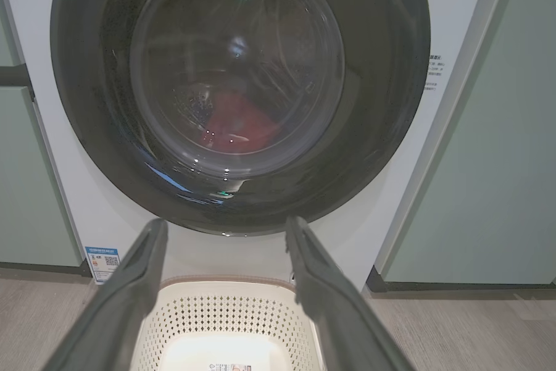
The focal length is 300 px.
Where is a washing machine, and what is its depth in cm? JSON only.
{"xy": [237, 91], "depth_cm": 45.7}
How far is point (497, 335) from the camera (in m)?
0.64
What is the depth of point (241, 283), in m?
0.56
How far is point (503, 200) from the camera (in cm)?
52.3
